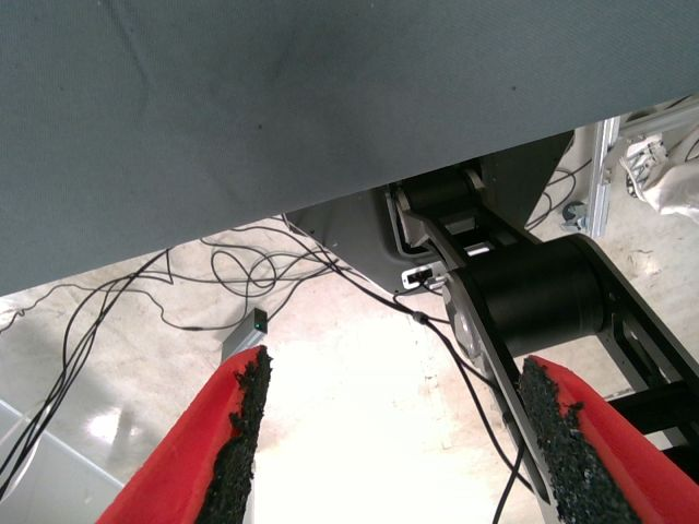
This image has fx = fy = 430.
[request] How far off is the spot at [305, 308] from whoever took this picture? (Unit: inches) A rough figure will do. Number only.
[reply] 53
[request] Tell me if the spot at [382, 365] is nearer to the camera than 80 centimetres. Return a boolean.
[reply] False
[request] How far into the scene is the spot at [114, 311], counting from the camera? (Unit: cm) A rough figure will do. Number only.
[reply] 124
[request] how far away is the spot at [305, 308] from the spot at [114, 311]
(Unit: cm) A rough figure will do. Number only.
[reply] 56
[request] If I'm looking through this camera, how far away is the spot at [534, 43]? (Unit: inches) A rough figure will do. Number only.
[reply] 6
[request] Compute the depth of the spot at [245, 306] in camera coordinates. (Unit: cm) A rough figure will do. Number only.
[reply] 132
